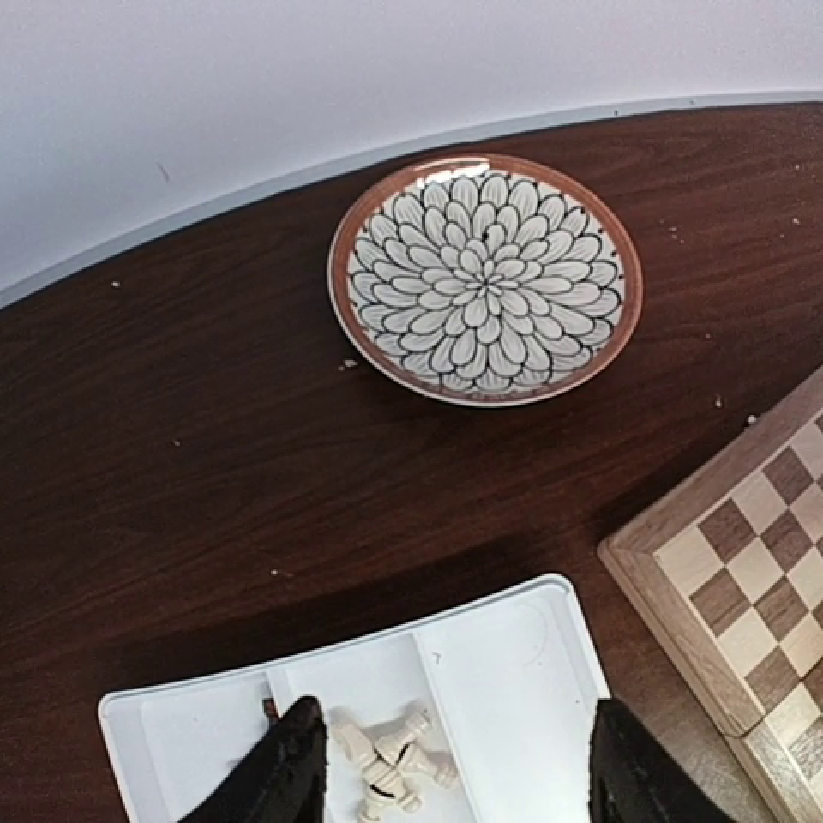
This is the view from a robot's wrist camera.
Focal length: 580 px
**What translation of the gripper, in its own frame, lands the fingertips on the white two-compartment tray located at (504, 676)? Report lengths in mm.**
25 mm to the right, then 163 mm down, then 155 mm forward

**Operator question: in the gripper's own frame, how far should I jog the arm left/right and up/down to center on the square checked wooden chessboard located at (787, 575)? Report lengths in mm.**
198 mm to the right, then 119 mm down

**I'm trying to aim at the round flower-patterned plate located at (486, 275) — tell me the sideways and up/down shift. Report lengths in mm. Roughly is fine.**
17 mm to the right, then 22 mm up

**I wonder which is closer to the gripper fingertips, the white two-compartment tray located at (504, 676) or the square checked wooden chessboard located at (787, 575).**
the white two-compartment tray

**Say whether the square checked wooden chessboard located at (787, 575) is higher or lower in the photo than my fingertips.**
higher

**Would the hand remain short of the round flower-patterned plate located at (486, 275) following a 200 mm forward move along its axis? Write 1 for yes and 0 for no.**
1

